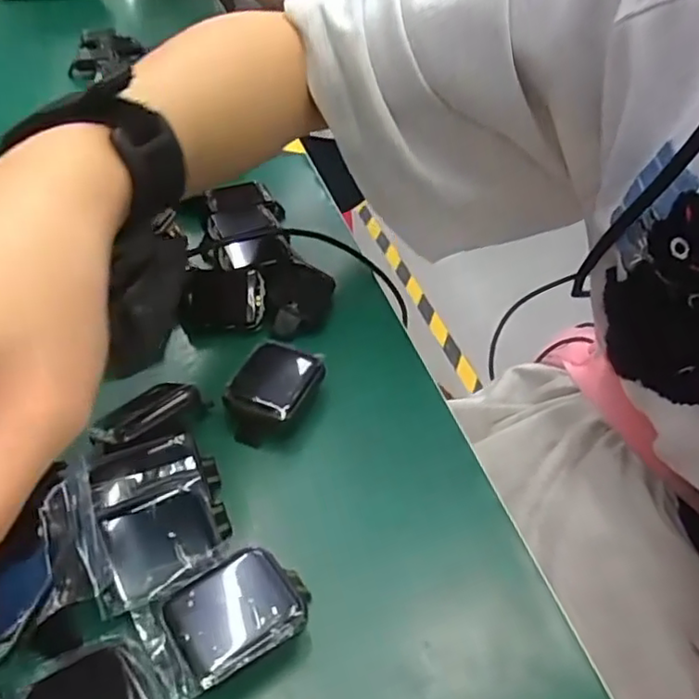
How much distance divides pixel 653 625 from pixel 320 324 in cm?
24.6

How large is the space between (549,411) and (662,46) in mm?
258

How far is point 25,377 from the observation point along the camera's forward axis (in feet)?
0.465

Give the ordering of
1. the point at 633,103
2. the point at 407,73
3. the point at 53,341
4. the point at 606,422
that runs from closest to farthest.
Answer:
the point at 53,341
the point at 633,103
the point at 407,73
the point at 606,422

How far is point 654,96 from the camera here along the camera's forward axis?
23.8 centimetres

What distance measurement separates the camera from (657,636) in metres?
0.338

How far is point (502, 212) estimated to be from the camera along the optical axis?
350mm

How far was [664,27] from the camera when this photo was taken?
22.1 cm

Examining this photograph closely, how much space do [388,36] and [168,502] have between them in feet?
0.724

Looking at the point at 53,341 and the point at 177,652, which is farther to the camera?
the point at 177,652

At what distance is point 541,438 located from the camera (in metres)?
0.423

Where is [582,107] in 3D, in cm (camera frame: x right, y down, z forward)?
(10.3, -10.7, 27.4)

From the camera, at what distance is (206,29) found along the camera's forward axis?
290mm

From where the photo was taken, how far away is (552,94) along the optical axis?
0.908 ft

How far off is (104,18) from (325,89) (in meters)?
0.712

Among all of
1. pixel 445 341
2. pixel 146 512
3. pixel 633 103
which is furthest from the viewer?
pixel 445 341

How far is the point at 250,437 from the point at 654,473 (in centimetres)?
25.9

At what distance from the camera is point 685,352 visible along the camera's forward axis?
0.259 m

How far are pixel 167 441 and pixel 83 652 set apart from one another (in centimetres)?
7.6

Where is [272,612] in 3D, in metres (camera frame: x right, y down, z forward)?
(-0.025, 0.085, 0.202)

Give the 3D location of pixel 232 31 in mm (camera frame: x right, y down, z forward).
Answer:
(-56, -151, 295)

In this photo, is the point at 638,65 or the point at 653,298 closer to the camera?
the point at 638,65

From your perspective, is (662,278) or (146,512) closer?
(146,512)
